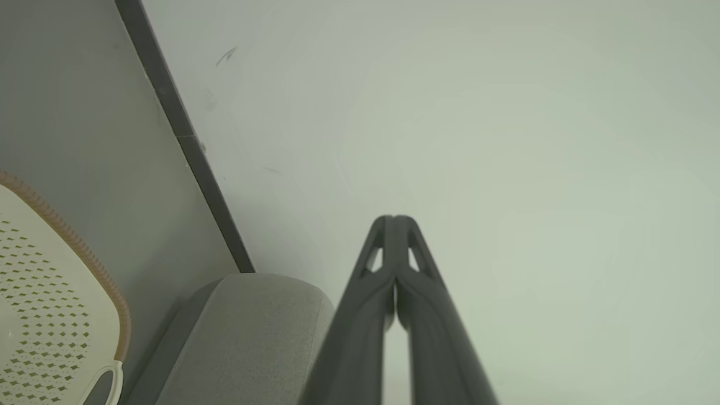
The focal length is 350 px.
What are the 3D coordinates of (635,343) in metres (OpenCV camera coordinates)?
(0.853, 0.441, 0.969)

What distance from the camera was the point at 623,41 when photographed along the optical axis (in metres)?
0.591

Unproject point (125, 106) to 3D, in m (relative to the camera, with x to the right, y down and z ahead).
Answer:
(-0.447, -0.183, 0.703)

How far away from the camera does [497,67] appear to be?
0.653m

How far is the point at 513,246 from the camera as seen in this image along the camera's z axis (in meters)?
0.843

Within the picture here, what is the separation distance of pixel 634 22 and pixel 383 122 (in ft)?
1.680

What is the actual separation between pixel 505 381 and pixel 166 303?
103.6 centimetres

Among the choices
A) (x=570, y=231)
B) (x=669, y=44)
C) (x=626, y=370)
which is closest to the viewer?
(x=669, y=44)

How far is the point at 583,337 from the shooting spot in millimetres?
978

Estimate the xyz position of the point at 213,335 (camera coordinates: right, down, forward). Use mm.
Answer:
(-263, 242, 658)

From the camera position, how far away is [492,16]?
0.614 metres

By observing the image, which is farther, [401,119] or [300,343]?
[401,119]

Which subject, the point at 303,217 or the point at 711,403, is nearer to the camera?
the point at 303,217

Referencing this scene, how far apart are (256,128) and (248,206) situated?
204 mm

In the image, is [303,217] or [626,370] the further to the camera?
[626,370]

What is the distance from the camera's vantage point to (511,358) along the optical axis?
1055 millimetres

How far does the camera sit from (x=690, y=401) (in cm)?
105.7

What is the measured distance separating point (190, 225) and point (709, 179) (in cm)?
118.8

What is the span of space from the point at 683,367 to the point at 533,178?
936 millimetres

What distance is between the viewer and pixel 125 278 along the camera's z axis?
68.2 centimetres

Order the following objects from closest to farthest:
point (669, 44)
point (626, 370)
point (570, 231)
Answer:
point (669, 44)
point (570, 231)
point (626, 370)

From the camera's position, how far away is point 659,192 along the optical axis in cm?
71.3

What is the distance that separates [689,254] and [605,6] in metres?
0.652
